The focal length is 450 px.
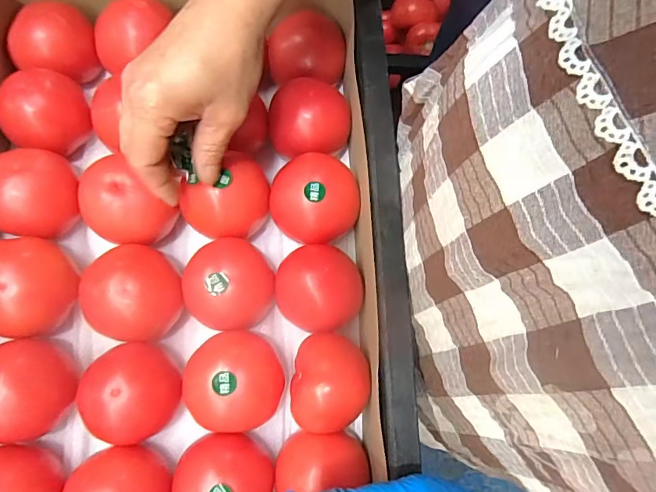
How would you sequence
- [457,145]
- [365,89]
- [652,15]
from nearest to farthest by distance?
1. [652,15]
2. [457,145]
3. [365,89]

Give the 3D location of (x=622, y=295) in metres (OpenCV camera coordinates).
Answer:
(0.114, 0.019, 0.178)

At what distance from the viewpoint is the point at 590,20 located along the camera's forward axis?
0.538ft

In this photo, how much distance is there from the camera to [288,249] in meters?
0.39

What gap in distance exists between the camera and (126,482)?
29.9cm

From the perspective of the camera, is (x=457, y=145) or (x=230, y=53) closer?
(x=457, y=145)

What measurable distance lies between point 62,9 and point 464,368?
0.42 metres

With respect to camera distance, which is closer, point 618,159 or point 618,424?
point 618,159

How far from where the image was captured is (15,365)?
29.7cm

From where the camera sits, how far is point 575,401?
20.0 centimetres

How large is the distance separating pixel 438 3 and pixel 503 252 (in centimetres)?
78.9

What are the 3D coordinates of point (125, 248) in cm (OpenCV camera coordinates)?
(-15.0, 0.2, 33.1)

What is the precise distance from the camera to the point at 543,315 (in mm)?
212

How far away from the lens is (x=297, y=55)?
408mm

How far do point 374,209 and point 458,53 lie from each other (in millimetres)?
124

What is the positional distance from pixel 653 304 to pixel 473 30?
150 mm

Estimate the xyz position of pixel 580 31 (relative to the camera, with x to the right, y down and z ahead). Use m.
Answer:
(0.092, -0.078, 0.168)

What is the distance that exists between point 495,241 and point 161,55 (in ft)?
0.70

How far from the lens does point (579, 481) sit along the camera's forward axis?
0.22 m

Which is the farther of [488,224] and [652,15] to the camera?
[488,224]

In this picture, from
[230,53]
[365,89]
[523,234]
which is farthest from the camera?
[365,89]

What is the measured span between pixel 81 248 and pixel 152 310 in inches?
3.88

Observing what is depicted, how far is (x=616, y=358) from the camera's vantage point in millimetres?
181
